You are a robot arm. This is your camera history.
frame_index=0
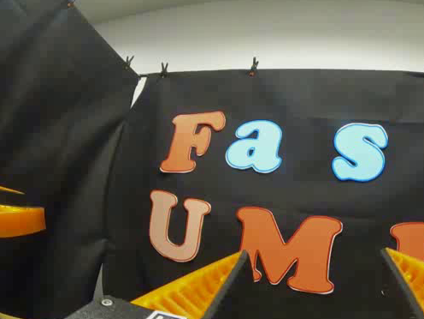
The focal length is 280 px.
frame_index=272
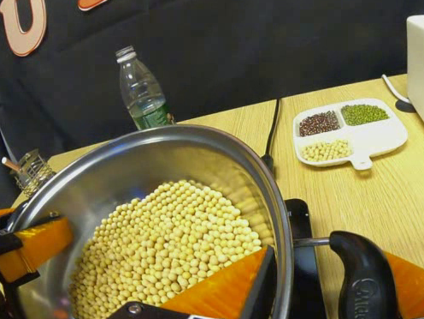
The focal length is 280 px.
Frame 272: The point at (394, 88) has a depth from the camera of 38 centimeters.
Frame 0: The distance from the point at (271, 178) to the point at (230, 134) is 25 centimeters.
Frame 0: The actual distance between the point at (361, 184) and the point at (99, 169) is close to 99 centimeters.
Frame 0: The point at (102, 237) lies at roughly 104 centimeters from the camera.
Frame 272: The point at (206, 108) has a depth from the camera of 67 centimeters.
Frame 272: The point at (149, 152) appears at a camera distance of 25 centimeters.
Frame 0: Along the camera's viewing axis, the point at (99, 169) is 109 centimeters out.
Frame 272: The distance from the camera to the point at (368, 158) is 26 centimeters.
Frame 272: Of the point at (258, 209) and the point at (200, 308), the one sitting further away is the point at (258, 209).
